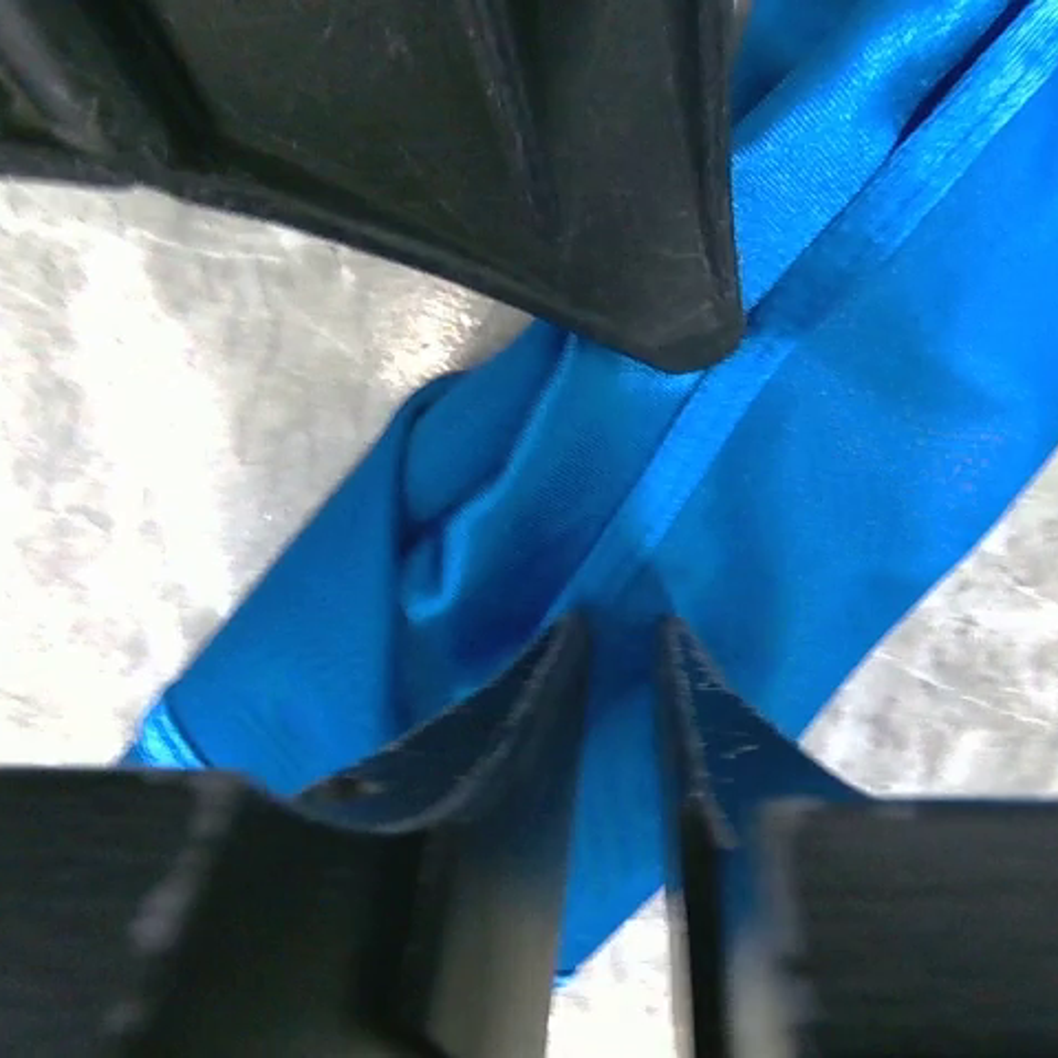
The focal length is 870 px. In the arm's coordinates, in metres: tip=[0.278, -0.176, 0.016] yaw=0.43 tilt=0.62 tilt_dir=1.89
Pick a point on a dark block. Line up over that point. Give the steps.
Dark block: at (567, 199)
Spot straight below the gripper: (617, 637)
Gap right in the image: about -0.007 m
Gap up in the image: about 0.068 m
Image right, in the arm's axes = (cos(yaw), sin(yaw)) = (cos(0.43), sin(0.43)) = (0.909, 0.417)
Image up, in the arm's axes = (-sin(yaw), cos(yaw)) = (-0.417, 0.909)
Move = gap right * image right + gap up * image up = -0.007 * (0.909, 0.417) + 0.068 * (-0.417, 0.909) = (-0.035, 0.059) m
Target = tip + move = (0.278, -0.176) + (-0.035, 0.059) = (0.243, -0.117) m
Length of the move = sqrt((-0.035)^2 + 0.059^2) = 0.069 m
Already lined up (within 0.02 m)? 0.069 >= 0.02, so no
